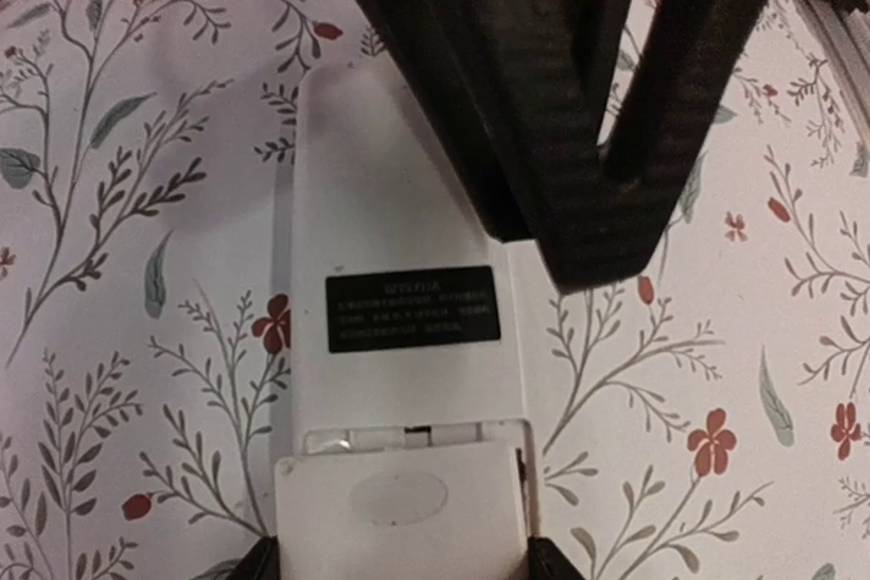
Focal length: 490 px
My fingers vs the black label: how far apart, left to right in mm? Count right as positive. -> 6
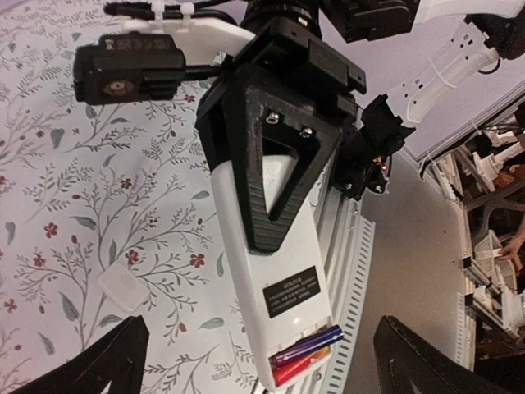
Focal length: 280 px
My fingers vs the purple battery: how far apart, left to right in mm? Count right as positive. -> 38
